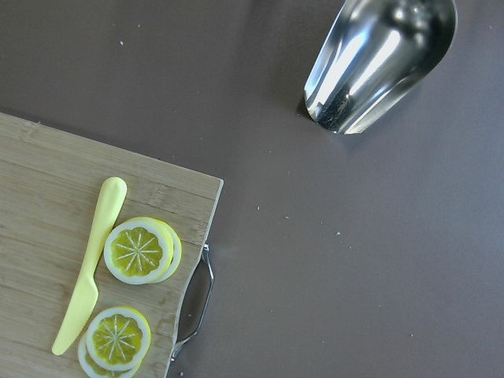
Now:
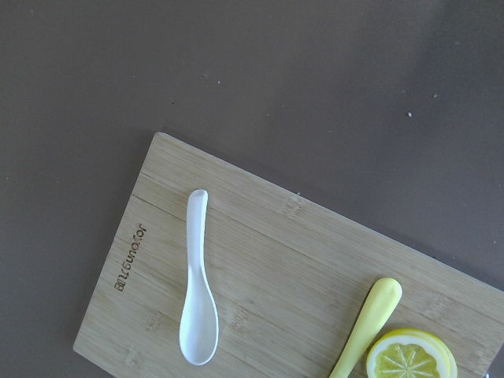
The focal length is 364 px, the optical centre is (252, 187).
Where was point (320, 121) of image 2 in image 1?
[49, 56]
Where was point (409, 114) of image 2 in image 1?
[121, 43]
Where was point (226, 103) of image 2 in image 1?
out of view
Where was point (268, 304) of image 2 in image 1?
[17, 225]
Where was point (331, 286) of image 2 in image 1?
[71, 195]
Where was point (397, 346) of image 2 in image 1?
[125, 232]
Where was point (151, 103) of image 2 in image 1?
out of view
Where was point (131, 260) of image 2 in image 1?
out of view
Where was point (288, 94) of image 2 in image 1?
[18, 35]
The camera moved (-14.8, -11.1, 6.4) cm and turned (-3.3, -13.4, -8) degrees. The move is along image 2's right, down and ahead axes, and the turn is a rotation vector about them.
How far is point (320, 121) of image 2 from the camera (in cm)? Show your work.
In image 1: (49, 56)
Lens distortion: small
Without the rotation = (49, 56) rotated by (3.3, 13.4, 8) degrees = (165, 25)
Disparity in x = 165 - 320 = -155 px
Pixels from centre = 165 - 252 = -87 px
Depth = (focal length × move right - pixels from centre × move ahead) / disparity = (364 × (-14.8) - (-87) × 6.4) / (-155) = (-5387.2 - (-556.8)) / (-155) = -4830.4 / (-155) = 31.2 cm
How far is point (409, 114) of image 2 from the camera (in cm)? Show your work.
In image 1: (121, 43)
Lens distortion: small
Without the rotation = (121, 43) rotated by (3.3, 13.4, 8) degrees = (231, 15)
Disparity in x = 231 - 409 = -178 px
Pixels from centre = 231 - 252 = -21 px
Depth = (focal length × move right - pixels from centre × move ahead) / disparity = (364 × (-14.8) - (-21) × 6.4) / (-178) = (-5387.2 - (-134.4)) / (-178) = -5252.8 / (-178) = 29.5 cm
